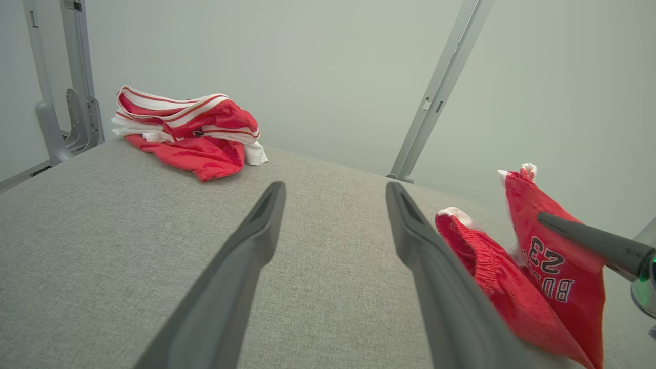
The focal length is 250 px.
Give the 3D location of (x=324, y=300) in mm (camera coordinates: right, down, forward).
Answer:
(-3, 111, 224)

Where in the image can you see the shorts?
(543, 271)

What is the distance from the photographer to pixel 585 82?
2.199ft

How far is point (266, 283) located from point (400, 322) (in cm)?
13.1

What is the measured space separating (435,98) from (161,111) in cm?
64.7

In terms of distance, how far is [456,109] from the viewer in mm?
702

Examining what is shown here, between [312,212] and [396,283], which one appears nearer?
[396,283]

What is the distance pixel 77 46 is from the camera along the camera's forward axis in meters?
0.593

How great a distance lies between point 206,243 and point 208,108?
173mm

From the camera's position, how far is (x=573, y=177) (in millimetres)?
805

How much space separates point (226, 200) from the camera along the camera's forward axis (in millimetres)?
300

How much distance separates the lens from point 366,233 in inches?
12.56

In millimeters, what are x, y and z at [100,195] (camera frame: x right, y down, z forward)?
(-242, 19, 258)

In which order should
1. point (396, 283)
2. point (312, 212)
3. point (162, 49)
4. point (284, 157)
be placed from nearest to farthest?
point (396, 283) < point (312, 212) < point (284, 157) < point (162, 49)

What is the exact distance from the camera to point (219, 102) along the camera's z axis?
0.316 meters

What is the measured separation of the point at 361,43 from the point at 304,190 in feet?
1.488

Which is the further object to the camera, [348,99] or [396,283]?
[348,99]

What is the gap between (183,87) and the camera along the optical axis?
2.135 feet
